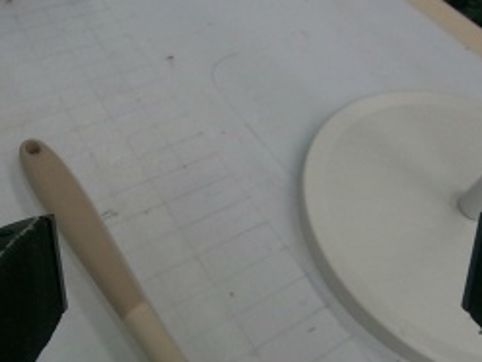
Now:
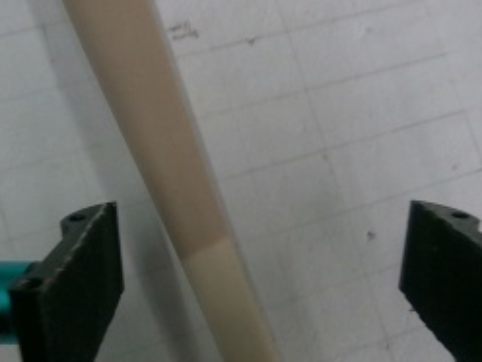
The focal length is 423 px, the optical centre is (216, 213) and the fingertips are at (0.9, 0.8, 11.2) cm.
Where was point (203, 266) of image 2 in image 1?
[136, 319]
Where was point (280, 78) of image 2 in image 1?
[165, 226]
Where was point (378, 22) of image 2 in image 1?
[211, 189]
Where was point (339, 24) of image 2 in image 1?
[191, 194]
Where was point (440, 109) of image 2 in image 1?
[254, 222]
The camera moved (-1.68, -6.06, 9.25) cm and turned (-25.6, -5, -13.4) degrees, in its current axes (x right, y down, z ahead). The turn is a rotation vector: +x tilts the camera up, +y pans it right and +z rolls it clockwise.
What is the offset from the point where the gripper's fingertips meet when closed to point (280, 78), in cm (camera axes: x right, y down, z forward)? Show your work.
In image 1: (165, 226)
Lens distortion: small
Corrected for the turn = (165, 226) rotated by (25.6, 5, 13.4) degrees = (221, 19)
Shift in x = 221 - 280 = -59 px
Pixels from centre = 221 - 216 = 5 px
Depth = (focal length × move right - pixels from centre × move ahead) / shift = (423 × (-1.68) - 5 × 9.25) / (-59) = (-710.64 - 46.25) / (-59) = -756.89 / (-59) = 12.8 cm
Right of the camera = (x - centre x) × depth / focal length = (280 - 216) × 12.8 / 423 = 1.9 cm
Down from the camera = (y - centre y) × depth / focal length = (78 - 213) × 12.8 / 423 = -4.1 cm
From the fingertips = (right, down, depth) - fingertips = (1.9, -4.1, 12.8) - (0.9, 0.8, 11.2) = (1.0, -4.9, 1.6) cm
Between the fingers? no
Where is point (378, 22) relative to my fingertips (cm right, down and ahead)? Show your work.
In image 1: (211, 189)
Lens distortion: small
Corrected for the turn = (211, 189) rotated by (25.6, 5, 13.4) degrees = (281, -14)
Shift in x = 281 - 378 = -97 px
Pixels from centre = 281 - 216 = 65 px
Depth = (focal length × move right - pixels from centre × move ahead) / shift = (423 × (-1.68) - 65 × 9.25) / (-97) = (-710.64 - 601.25) / (-97) = -1311.89 / (-97) = 13.5 cm
Right of the camera = (x - centre x) × depth / focal length = (378 - 216) × 13.5 / 423 = 5.2 cm
Down from the camera = (y - centre y) × depth / focal length = (22 - 213) × 13.5 / 423 = -6.1 cm
From the fingertips = (right, down, depth) - fingertips = (5.2, -6.1, 13.5) - (0.9, 0.8, 11.2) = (4.3, -6.9, 2.3) cm
Between the fingers? no
